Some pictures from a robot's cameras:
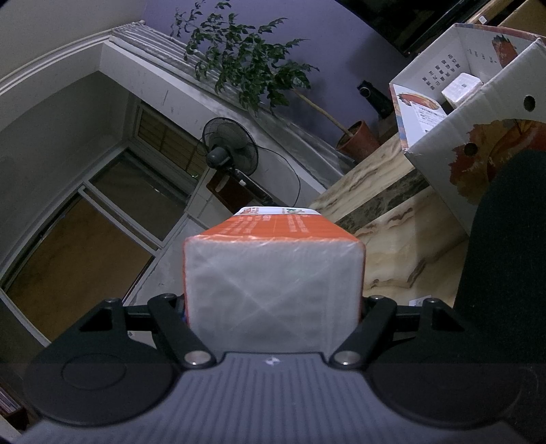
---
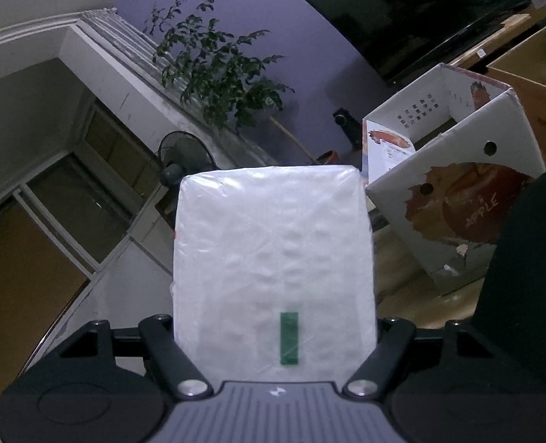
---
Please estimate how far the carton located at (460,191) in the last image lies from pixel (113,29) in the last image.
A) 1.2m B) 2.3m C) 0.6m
B)

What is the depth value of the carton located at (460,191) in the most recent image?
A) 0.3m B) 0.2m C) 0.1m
A)

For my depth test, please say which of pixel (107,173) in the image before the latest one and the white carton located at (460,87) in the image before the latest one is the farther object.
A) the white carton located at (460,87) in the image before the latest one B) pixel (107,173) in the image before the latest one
B)

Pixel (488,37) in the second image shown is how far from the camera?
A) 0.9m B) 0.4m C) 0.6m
A)

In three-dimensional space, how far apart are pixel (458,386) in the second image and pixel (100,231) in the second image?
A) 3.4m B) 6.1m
A)

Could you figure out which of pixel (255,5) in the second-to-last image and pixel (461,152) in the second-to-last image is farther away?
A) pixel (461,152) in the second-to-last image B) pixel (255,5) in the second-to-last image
B)

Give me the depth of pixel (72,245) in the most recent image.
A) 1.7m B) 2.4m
B)

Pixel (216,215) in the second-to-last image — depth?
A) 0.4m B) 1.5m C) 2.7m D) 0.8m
C)

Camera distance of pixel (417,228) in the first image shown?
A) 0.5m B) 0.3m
A)

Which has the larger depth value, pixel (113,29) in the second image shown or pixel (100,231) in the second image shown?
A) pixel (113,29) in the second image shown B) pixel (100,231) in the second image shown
B)

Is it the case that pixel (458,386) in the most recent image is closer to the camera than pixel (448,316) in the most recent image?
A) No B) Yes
B)

